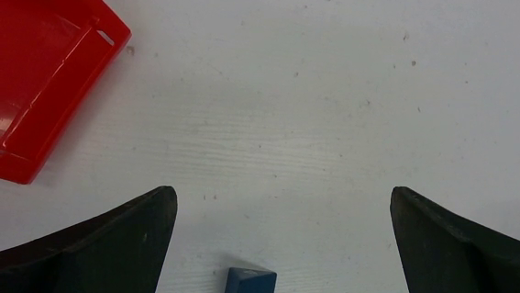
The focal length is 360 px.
my fingertips and the blue block: how far apart?
A) 54.4 cm
B) 13.5 cm
C) 21.5 cm
D) 34.2 cm
B
If we only count the gripper's forward direction, how far is the red plastic bin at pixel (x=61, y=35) from the fingertips?
A) 27.4 cm
B) 14.6 cm
B
To grab the red plastic bin, do I steer left or right?
A) left
B) right
A
